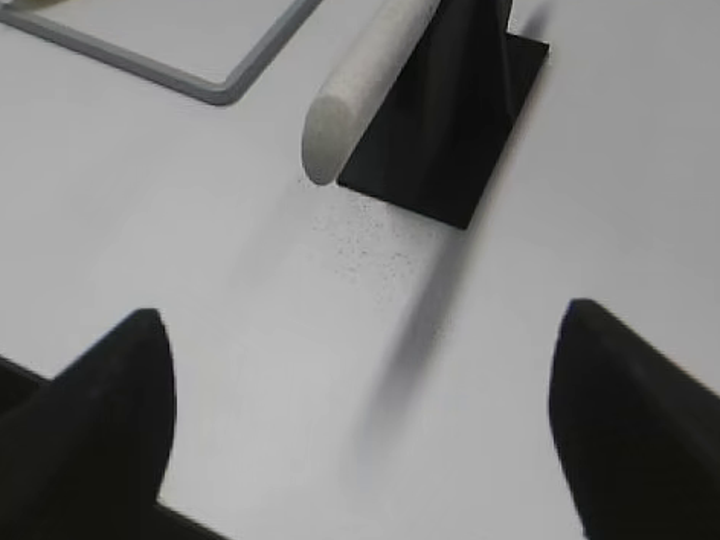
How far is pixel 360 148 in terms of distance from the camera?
1.381 feet

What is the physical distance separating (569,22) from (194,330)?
0.313 meters

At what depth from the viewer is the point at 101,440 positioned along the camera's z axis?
8.9cm

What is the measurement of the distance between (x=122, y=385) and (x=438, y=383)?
265 mm

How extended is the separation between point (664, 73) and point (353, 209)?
218mm

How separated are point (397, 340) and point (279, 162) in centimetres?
12.9

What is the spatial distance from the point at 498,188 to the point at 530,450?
0.475 feet

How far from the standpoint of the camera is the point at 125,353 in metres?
0.101

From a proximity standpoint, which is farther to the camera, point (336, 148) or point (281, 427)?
point (281, 427)

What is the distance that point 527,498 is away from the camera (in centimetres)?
32.4

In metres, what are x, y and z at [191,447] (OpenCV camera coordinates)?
(-0.073, 0.077, 0.336)

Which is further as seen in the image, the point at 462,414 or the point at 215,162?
the point at 215,162

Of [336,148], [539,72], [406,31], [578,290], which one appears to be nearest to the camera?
[336,148]

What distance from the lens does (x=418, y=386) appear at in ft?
1.148

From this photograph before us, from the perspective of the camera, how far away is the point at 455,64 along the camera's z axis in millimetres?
362

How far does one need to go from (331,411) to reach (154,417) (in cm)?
24.0

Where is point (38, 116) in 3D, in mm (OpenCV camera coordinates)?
(-189, -91, 442)

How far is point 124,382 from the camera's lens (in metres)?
0.097

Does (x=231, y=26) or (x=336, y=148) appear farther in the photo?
(x=231, y=26)

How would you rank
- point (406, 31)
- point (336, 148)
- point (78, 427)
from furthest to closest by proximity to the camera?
point (406, 31) → point (336, 148) → point (78, 427)

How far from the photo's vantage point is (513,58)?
460 mm

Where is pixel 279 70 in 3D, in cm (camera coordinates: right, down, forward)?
(-5.0, -12.5, 46.3)

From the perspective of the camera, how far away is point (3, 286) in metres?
0.381
